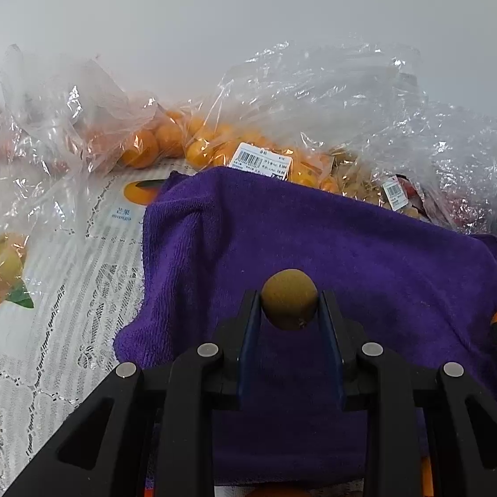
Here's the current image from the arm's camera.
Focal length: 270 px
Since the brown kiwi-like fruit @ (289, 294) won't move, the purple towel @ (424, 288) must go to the left in the image to meet it.
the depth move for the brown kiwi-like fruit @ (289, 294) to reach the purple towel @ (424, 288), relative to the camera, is farther
